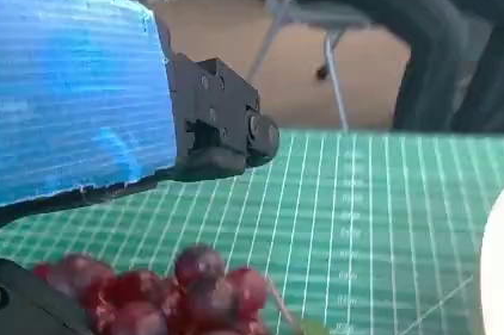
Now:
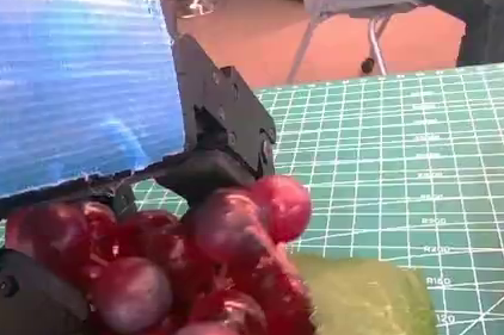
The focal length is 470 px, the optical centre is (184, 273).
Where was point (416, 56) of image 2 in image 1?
[366, 70]
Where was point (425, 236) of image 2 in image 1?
[340, 286]
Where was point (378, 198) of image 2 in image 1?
[308, 250]
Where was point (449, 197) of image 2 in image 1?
[362, 253]
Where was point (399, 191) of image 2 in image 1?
[325, 243]
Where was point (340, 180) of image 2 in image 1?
[280, 229]
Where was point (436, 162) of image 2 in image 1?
[356, 221]
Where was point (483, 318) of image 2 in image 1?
out of view
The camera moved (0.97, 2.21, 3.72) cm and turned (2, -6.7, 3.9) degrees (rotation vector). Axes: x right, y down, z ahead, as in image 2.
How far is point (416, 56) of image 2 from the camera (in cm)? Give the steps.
Match in image 1: (366, 70)
Lens distortion: small
With the camera's turn undone = (366, 70) rotated by (-2, 6.7, -3.9) degrees = (414, 65)
Shift in y = 65 − 56 = 9 px, too small to triangulate
Estimated depth ≈ 186.5 cm
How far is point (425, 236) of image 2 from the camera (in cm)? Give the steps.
Match in image 1: (340, 286)
Lens distortion: small
With the camera's turn undone = (340, 286) rotated by (-2, 6.7, -3.9) degrees = (405, 290)
Shift in y = 290 − 236 = 54 px
Pixels from centre = 290 − 273 = 17 px
Depth = (focal length × move down − pixels from centre × move ahead) ÷ shift = (470 × 2.21 − 17 × 3.72) ÷ 54 = (1038.7 − 63.24) ÷ 54 = 975.46 ÷ 54 = 18.1 cm
